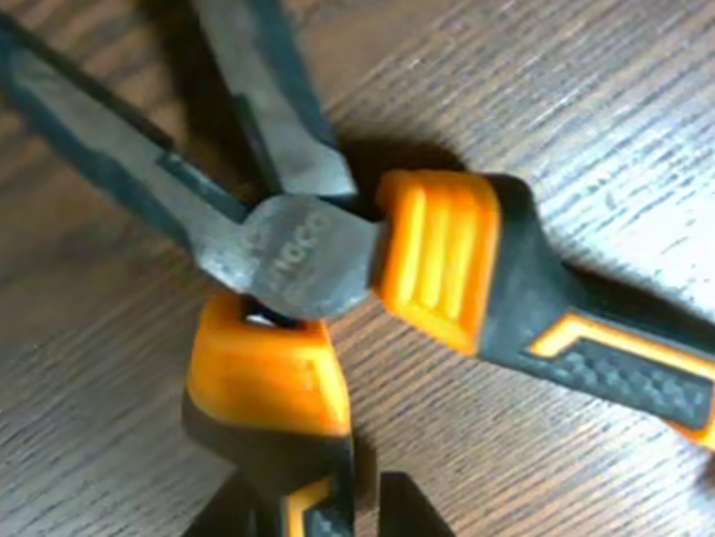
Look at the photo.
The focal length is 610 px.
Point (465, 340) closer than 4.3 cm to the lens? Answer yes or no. No.
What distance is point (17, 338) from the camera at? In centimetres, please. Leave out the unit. 8.5
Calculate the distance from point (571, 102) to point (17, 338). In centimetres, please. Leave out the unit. 8.4
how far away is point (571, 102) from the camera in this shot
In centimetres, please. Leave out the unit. 8.4
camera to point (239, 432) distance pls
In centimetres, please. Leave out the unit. 7.5
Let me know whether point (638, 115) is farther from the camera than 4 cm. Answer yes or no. Yes.
